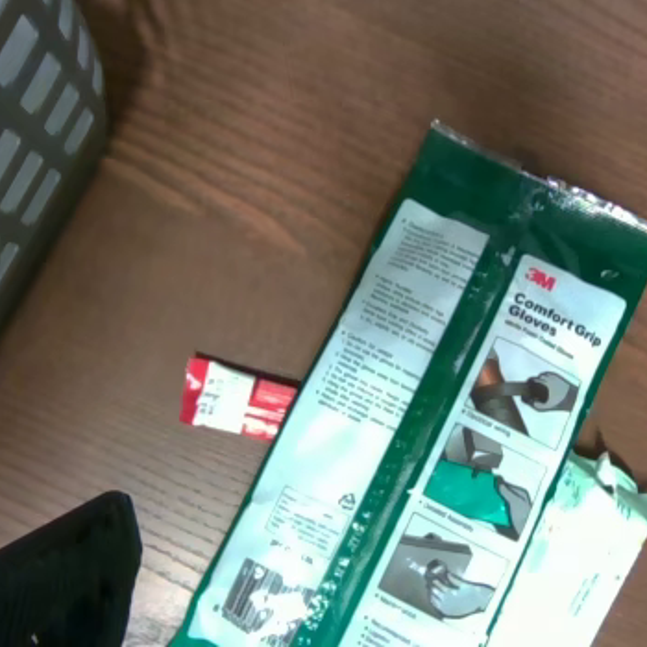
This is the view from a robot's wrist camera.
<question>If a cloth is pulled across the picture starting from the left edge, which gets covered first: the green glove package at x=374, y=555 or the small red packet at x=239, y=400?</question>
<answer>The small red packet</answer>
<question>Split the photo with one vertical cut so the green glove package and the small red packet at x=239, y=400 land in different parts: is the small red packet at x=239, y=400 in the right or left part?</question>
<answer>Left</answer>
